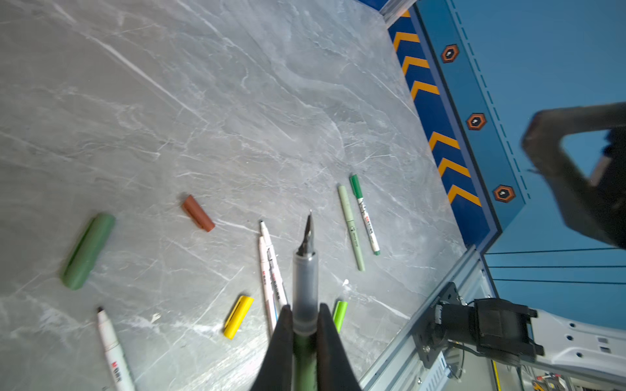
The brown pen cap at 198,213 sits 238 millimeters from the camera.
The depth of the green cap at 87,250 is 183 millimeters.
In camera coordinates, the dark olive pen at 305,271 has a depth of 82 millimeters.
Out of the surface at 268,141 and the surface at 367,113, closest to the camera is the surface at 268,141.
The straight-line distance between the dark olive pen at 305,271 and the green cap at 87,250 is 208 millimeters.
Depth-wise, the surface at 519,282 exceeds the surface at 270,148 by 276 millimeters.
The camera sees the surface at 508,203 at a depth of 585 millimeters.
